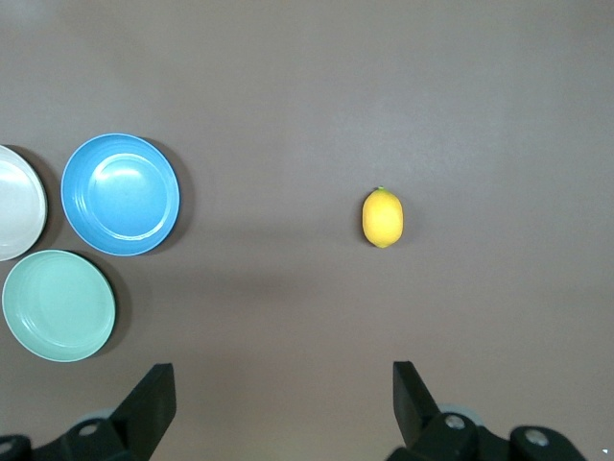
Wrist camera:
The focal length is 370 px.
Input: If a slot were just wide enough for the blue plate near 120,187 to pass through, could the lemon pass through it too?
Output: yes
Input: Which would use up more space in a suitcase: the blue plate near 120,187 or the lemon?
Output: the blue plate
